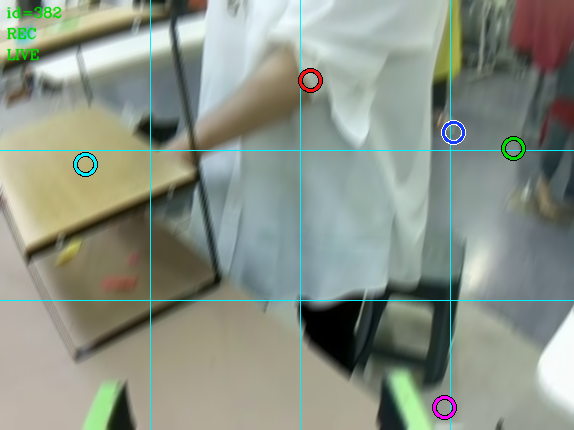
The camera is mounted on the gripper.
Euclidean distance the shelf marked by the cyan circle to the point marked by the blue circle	2.90 metres
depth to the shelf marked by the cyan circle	0.56 metres
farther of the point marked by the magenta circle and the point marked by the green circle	the point marked by the green circle
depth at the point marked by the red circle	0.52 metres
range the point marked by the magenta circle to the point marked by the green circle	2.08 metres
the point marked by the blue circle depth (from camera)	3.05 metres
